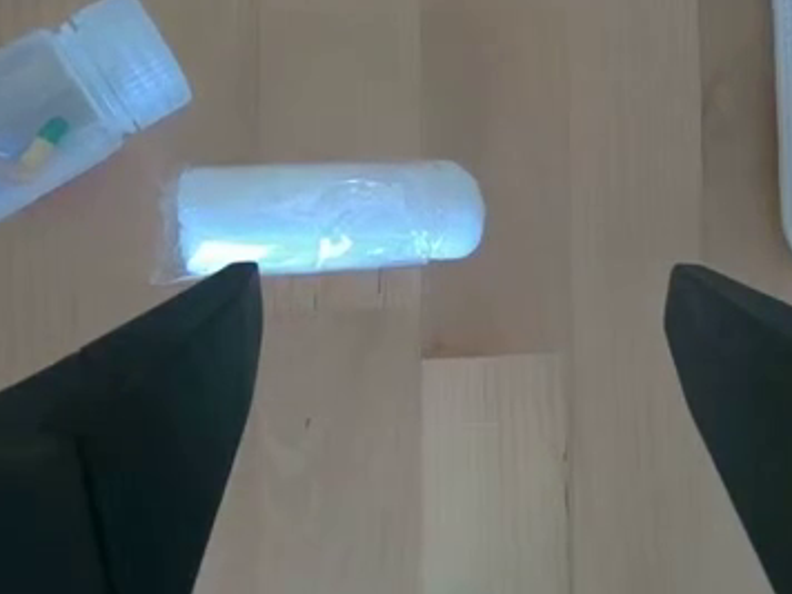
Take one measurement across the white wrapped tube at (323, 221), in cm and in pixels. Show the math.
True size: about 2.8 cm
Opposite edges: (321, 162), (325, 271)
Size in the image = sqrt((325 - 321)^2 + (271 - 162)^2) = 109 px
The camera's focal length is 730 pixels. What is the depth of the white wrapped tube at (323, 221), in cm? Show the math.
Depth = focal length * true size / size in the image = 730 * 2.8 / 109 = 18.8 cm
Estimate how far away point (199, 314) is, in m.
0.09
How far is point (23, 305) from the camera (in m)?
0.18
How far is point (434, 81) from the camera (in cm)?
21.3
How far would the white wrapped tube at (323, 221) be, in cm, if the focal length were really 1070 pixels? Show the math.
Depth = focal length * true size / size in the image = 1070 * 2.8 / 109 = 27.5 cm
